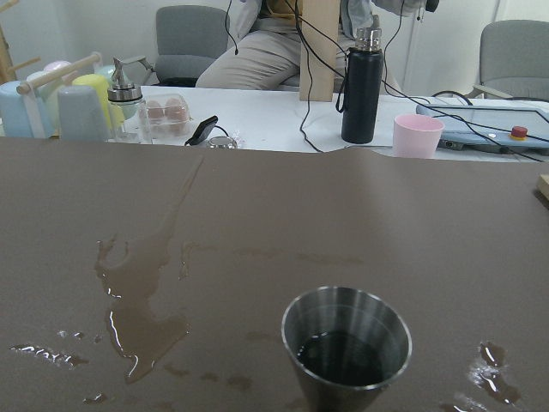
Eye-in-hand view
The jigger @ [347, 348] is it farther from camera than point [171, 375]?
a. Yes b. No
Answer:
b. No
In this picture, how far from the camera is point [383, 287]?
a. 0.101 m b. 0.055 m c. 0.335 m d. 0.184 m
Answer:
c. 0.335 m
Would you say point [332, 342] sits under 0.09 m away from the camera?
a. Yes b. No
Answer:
b. No
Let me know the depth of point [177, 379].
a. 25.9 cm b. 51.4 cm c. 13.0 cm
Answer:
a. 25.9 cm
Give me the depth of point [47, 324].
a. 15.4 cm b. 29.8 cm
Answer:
b. 29.8 cm
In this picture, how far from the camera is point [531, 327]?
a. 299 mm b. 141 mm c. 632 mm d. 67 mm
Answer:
a. 299 mm
